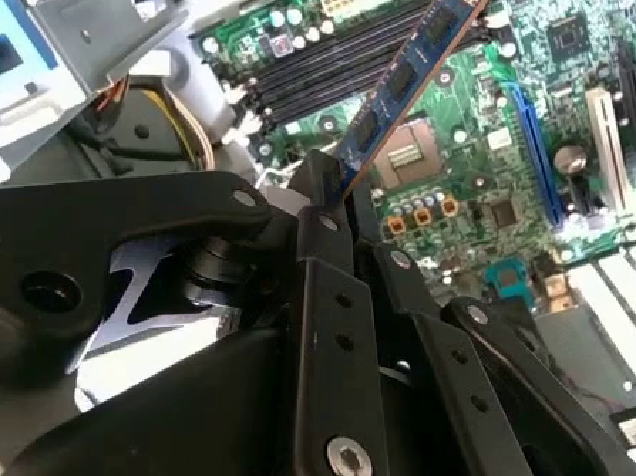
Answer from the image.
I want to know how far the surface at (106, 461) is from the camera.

~0.058 meters

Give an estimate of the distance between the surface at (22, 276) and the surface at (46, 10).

~0.150 meters

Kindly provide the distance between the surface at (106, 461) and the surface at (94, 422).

~0.005 meters

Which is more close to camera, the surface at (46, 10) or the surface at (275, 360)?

The surface at (275, 360)

